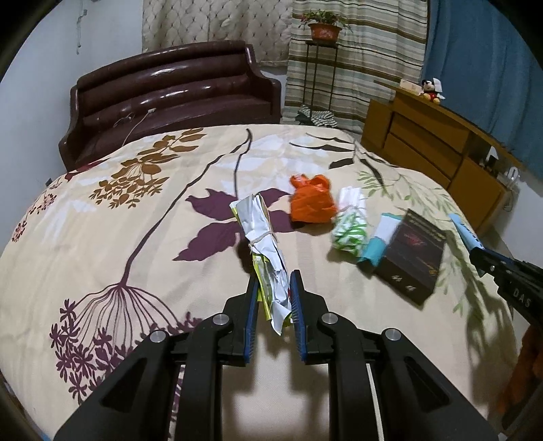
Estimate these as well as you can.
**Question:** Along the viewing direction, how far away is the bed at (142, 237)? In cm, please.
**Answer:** approx. 16.9 centimeters

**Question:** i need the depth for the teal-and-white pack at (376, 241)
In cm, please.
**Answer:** approx. 16.4 centimeters

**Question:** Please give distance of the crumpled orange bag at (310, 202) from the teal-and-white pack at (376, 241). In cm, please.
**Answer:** approx. 6.7 centimeters

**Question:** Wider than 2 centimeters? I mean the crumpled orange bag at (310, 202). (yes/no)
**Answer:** yes

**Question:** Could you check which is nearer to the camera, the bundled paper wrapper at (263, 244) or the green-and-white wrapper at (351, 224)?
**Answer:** the bundled paper wrapper

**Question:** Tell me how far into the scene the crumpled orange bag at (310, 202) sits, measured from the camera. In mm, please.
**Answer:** approx. 171 millimeters

